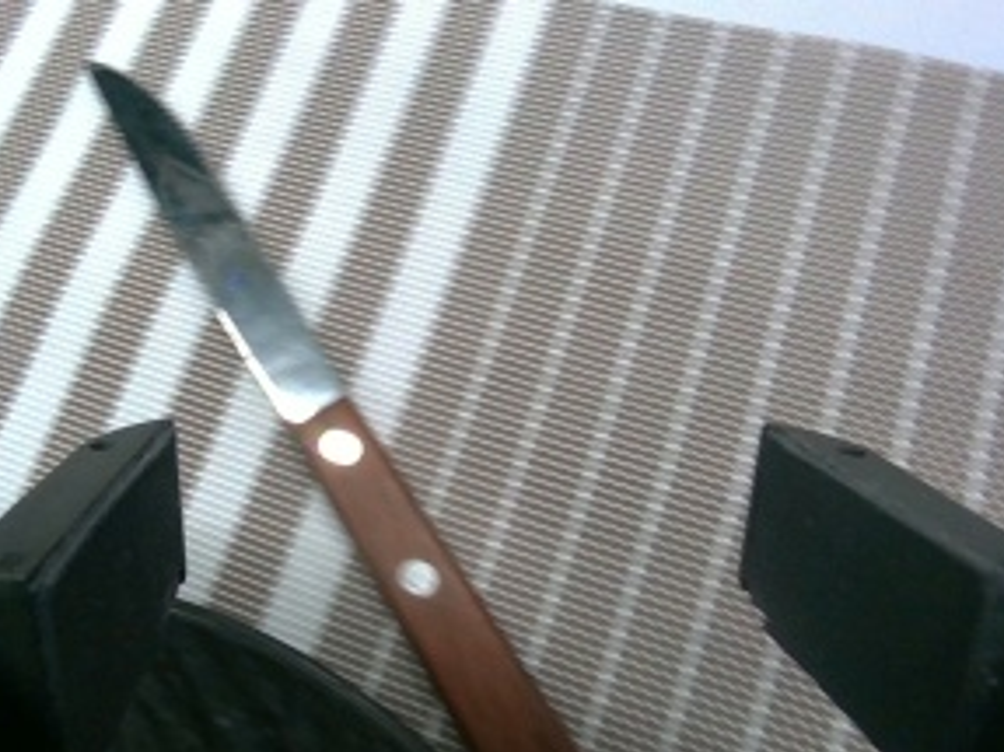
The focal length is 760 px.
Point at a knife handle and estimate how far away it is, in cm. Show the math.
Pixel: (512, 725)
Edges: (422, 655), (486, 613)
Size in pixels = sqrt((486 - 422)**2 + (655 - 613)**2) = 77 px
Real size ~ 1.3 cm
Depth = focal length * real size / size in pixels = 760 * 1.3 / 77 = 12.8 cm
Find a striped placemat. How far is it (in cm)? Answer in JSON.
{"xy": [638, 229], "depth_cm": 15.5}
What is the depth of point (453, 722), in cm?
13.1
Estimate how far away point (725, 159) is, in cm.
15.7
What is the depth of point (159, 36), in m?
0.182
